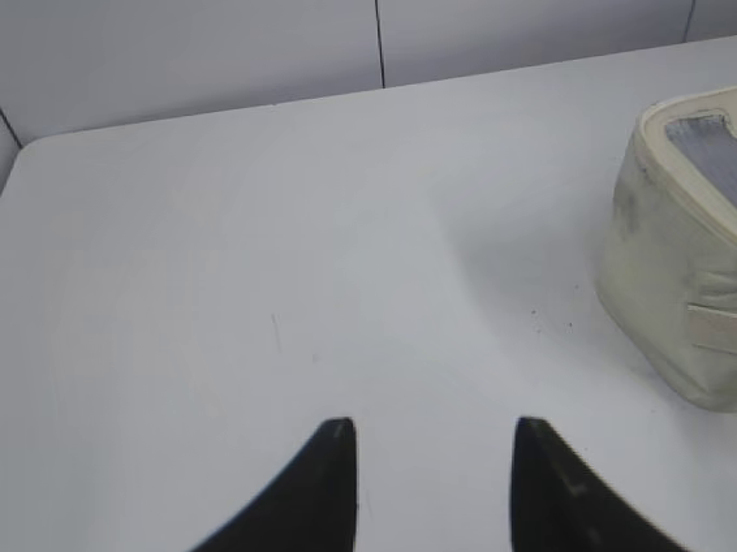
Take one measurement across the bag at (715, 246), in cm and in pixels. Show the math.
Physical size ≈ 19.5 cm
Opposite edges: (715, 93), (715, 409)
Size in the image = 409 − 93 = 316 px
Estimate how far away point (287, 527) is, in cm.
8.1
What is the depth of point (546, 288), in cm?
49.1
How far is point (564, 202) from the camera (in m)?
0.563
